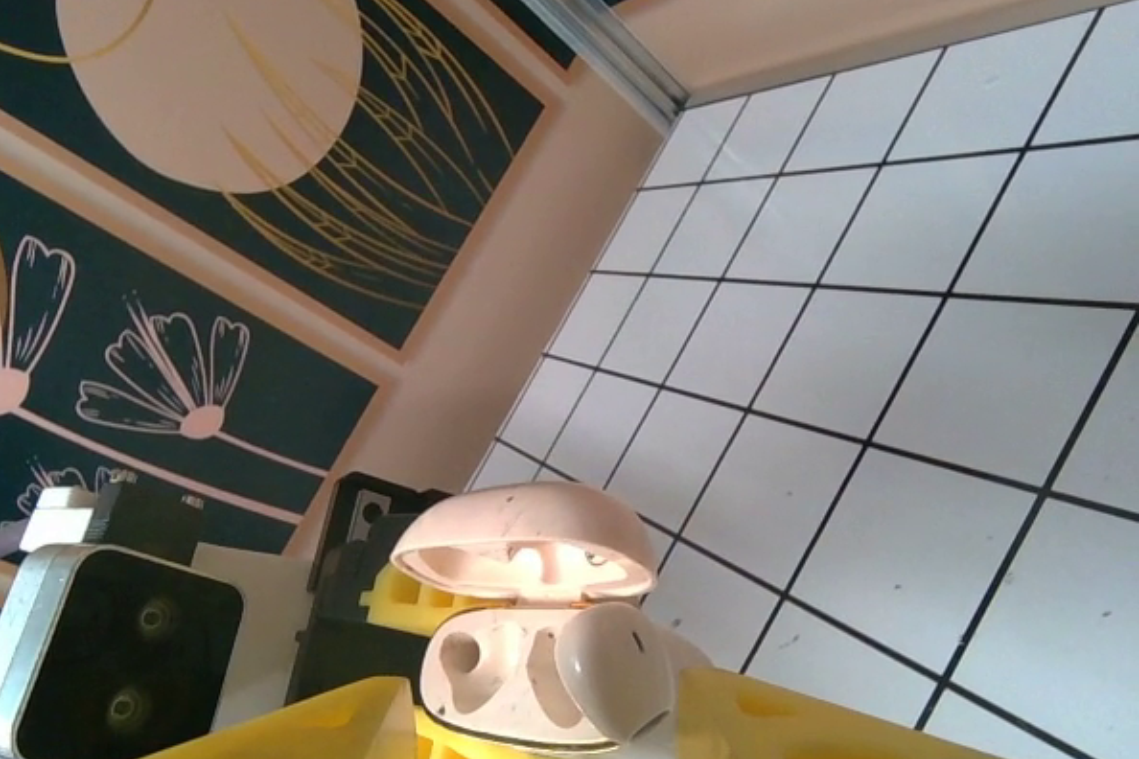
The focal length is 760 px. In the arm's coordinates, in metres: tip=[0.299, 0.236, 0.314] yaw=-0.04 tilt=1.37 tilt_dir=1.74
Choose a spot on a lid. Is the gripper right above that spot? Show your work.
Lid: at (553, 539)
Spot straight below the gripper: below the picture
Error right in the picture ≈ 0.001 m
Error up in the picture ≈ 0.026 m
Picture right, in the arm's axes = (cos(yaw), sin(yaw)) = (cos(-0.04), sin(-0.04)) = (0.999, -0.040)
Picture up, in the arm's axes = (-sin(yaw), cos(yaw)) = (0.040, 0.999)
Move = error right × picture right + error up × picture up = 0.001 × (0.999, -0.040) + 0.026 × (0.040, 0.999) = (0.002, 0.026) m
Target = tip + move = (0.299, 0.236) + (0.002, 0.026) = (0.301, 0.262) m
Distance to move = √(0.002² + 0.026²) = 0.026 m
Lined up (within 0.02 m)? 0.026 ≥ 0.02, so no
